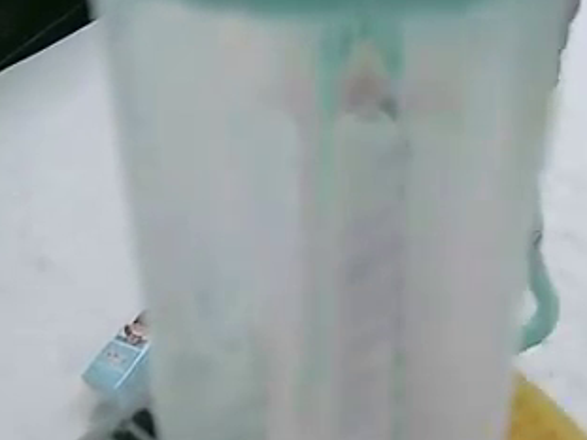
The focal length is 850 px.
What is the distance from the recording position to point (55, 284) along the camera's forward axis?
34.4 centimetres

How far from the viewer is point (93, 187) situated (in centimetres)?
38.7

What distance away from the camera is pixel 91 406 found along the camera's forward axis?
296 millimetres

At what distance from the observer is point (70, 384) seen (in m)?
0.306

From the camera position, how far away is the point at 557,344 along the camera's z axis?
0.268m

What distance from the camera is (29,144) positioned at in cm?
42.7
